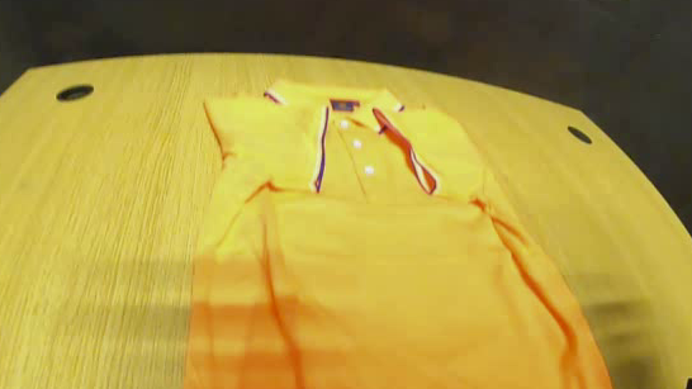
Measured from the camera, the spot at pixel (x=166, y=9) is 55.7 cm away.
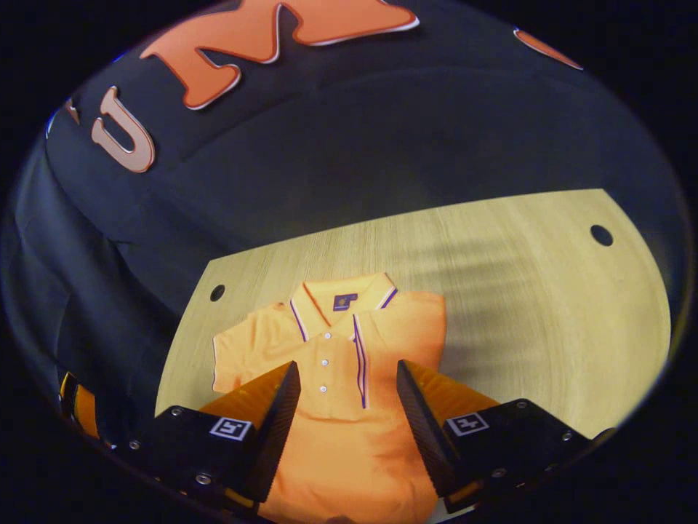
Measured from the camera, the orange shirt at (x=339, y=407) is 22.0 cm away.
